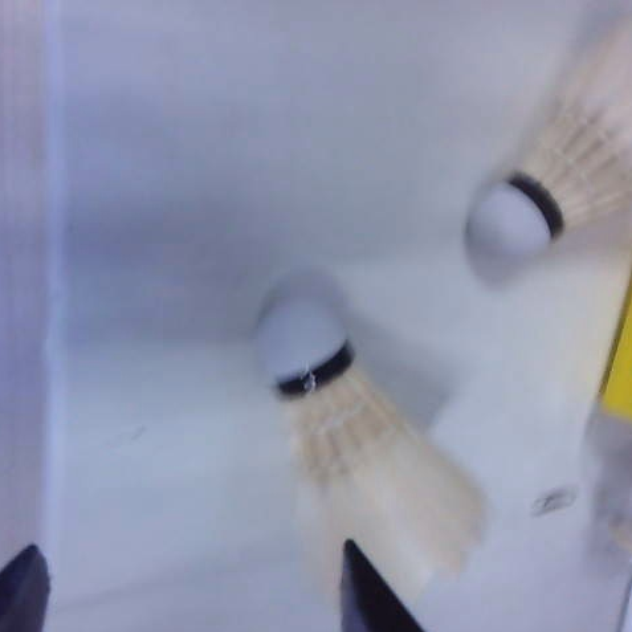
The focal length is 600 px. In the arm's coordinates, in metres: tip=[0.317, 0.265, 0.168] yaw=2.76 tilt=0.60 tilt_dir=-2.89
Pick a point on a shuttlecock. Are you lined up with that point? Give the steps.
Shuttlecock: at (599, 155)
Spot straight below the gripper: (77, 386)
Error right in the picture ≈ 0.161 m
Error up in the picture ≈ 0.069 m
Picture right, in the arm's axes = (cos(yaw), sin(yaw)) = (cos(2.76), sin(2.76)) = (-0.928, 0.372)
Picture up, in the arm's axes = (-sin(yaw), cos(yaw)) = (-0.372, -0.928)
Move = error right × picture right + error up × picture up = 0.161 × (-0.928, 0.372) + 0.069 × (-0.372, -0.928) = (-0.175, -0.004) m
Target = tip + move = (0.317, 0.265) + (-0.175, -0.004) = (0.142, 0.261) m
Length of the move = √((-0.175)² + (-0.004)²) = 0.175 m
Lined up (within 0.02 m)? 0.175 ≥ 0.02, so no
